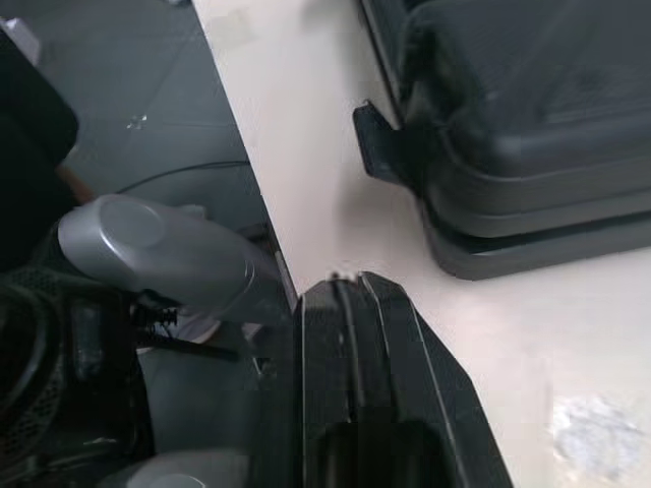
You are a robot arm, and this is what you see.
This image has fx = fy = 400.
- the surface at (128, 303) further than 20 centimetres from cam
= yes
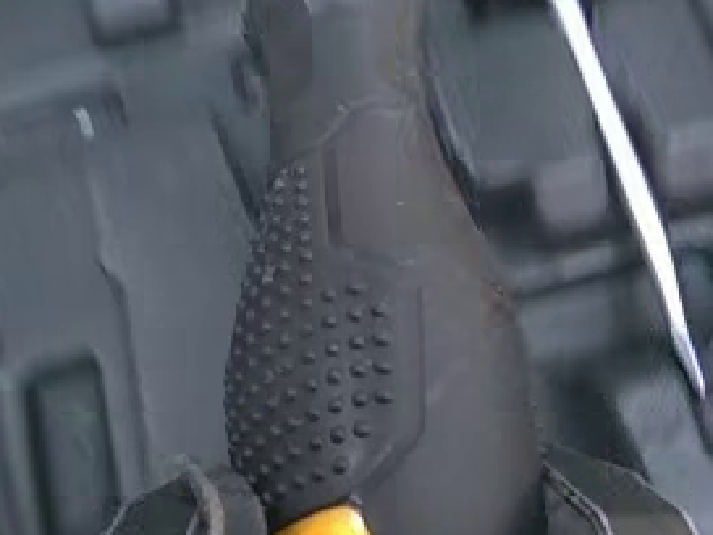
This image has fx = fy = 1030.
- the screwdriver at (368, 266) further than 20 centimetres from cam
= no
